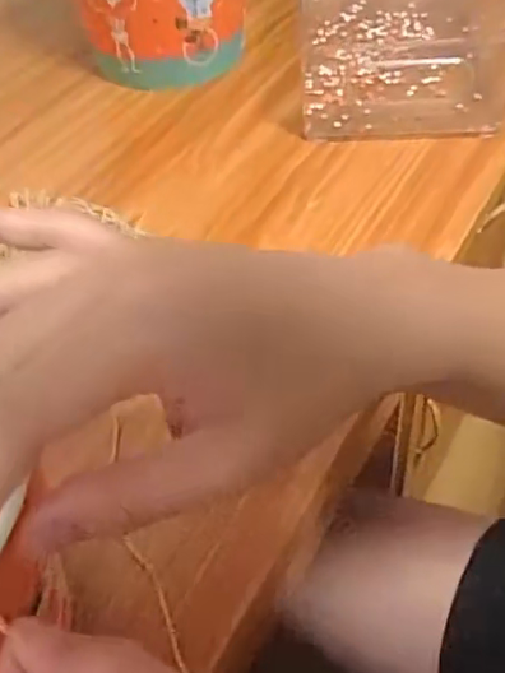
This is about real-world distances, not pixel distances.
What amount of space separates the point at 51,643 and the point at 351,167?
393mm

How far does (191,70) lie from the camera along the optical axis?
0.588 metres

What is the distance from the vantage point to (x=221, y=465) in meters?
0.207

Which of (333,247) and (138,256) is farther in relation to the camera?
(333,247)

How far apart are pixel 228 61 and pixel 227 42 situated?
16 mm

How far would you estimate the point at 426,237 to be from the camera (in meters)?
0.472

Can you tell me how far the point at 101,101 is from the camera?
0.601 meters

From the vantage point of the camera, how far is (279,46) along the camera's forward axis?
2.065ft

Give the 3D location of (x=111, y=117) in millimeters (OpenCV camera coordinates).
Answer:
(-111, -173, 578)

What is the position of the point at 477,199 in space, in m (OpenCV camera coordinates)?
(0.151, -0.092, 0.485)

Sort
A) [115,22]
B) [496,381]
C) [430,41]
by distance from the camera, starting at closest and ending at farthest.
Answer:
[496,381]
[115,22]
[430,41]

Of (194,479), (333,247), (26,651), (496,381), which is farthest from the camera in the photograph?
(333,247)

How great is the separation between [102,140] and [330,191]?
0.193 meters

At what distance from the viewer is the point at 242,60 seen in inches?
23.69

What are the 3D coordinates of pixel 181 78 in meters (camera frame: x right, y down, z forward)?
(-0.057, -0.210, 0.593)

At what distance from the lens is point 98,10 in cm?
56.0

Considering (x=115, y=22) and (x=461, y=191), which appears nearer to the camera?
(x=461, y=191)

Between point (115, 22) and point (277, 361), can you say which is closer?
point (277, 361)

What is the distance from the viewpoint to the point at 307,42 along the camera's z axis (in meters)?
0.627

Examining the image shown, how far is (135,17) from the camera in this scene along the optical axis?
0.549m

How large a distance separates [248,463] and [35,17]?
2.001 ft

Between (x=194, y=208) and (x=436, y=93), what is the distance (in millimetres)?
210
